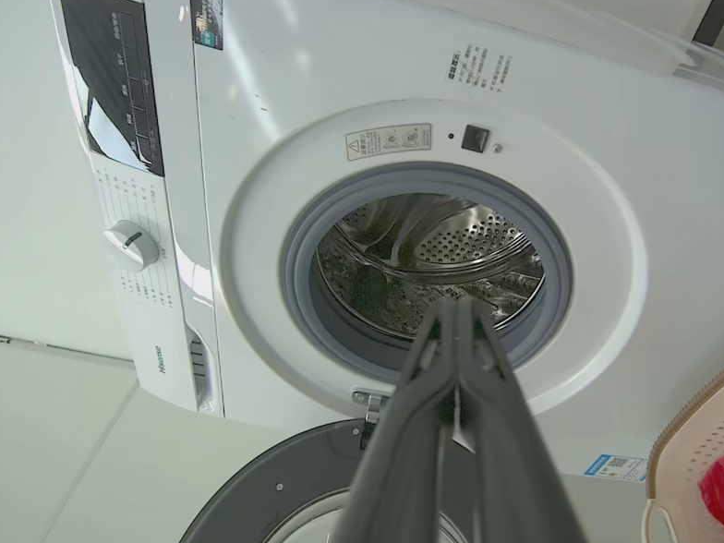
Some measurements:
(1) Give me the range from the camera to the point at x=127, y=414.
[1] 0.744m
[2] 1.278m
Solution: [2] 1.278m
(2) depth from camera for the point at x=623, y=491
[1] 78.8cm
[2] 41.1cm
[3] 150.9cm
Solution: [1] 78.8cm
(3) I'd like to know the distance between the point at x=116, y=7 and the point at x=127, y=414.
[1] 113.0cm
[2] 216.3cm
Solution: [1] 113.0cm
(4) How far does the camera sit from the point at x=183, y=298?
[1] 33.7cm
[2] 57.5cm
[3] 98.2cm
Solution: [2] 57.5cm
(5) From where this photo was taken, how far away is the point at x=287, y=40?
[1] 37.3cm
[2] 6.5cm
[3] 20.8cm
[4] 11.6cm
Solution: [1] 37.3cm
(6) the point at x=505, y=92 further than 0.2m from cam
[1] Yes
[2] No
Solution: [1] Yes
